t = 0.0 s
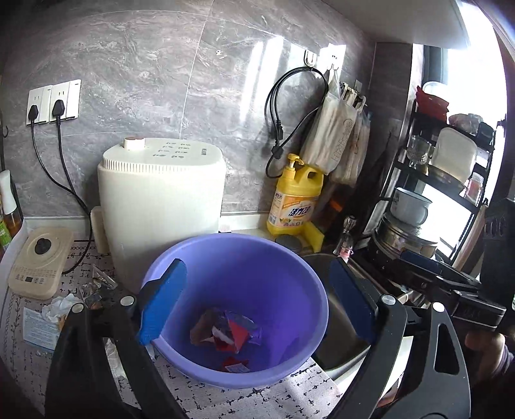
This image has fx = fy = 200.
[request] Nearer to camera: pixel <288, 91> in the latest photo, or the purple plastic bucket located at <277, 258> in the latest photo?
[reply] The nearer to the camera, of pixel <288, 91> in the latest photo and the purple plastic bucket located at <277, 258> in the latest photo, is the purple plastic bucket located at <277, 258> in the latest photo.
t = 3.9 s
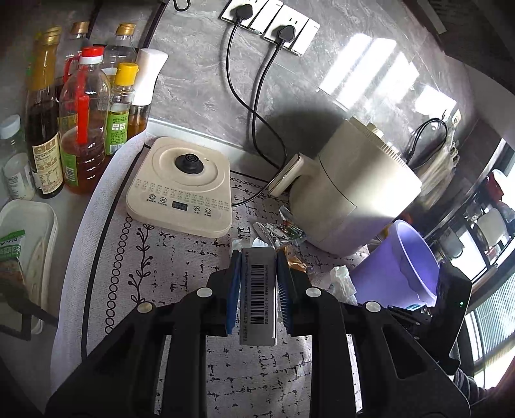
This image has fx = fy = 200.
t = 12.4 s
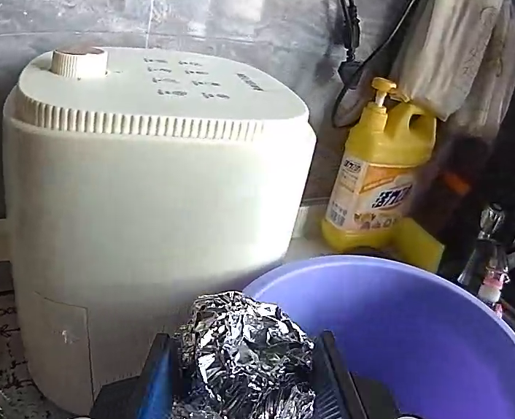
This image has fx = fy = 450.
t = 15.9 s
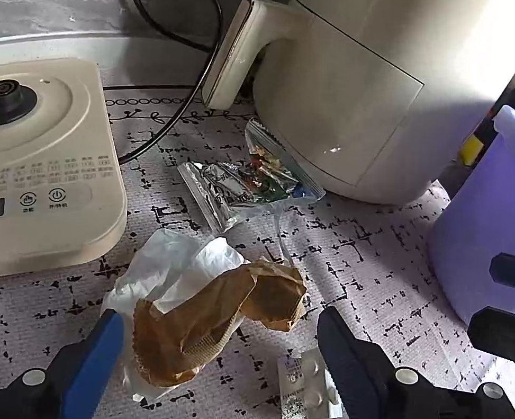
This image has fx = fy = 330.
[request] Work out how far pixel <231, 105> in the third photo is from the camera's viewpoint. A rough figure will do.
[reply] The distance from the camera to pixel <231, 105> in the third photo is 257 millimeters.
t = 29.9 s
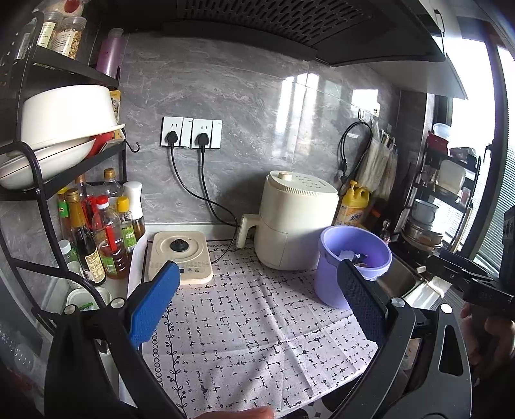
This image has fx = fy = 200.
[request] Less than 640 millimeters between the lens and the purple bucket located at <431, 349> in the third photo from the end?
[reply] yes
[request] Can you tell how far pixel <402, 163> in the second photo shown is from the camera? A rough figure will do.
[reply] Pixel <402, 163> in the second photo shown has a depth from the camera of 264 millimeters.
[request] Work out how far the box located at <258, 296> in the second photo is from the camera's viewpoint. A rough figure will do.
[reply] The box located at <258, 296> in the second photo has a depth from the camera of 103 millimeters.
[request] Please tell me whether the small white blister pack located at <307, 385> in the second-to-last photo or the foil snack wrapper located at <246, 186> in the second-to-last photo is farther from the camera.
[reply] For the small white blister pack located at <307, 385> in the second-to-last photo versus the foil snack wrapper located at <246, 186> in the second-to-last photo, the deeper object is the foil snack wrapper.
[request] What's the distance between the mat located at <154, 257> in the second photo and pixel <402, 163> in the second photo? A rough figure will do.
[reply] The segment joining the mat located at <154, 257> in the second photo and pixel <402, 163> in the second photo has a length of 410 millimeters.
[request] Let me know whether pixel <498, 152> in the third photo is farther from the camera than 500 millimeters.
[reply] yes
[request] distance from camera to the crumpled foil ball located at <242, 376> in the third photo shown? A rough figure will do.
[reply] The crumpled foil ball located at <242, 376> in the third photo shown has a depth from the camera of 113 millimeters.
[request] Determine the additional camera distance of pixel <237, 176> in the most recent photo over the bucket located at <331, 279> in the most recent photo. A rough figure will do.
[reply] Relative to the bucket located at <331, 279> in the most recent photo, pixel <237, 176> in the most recent photo is further back by 215 millimeters.
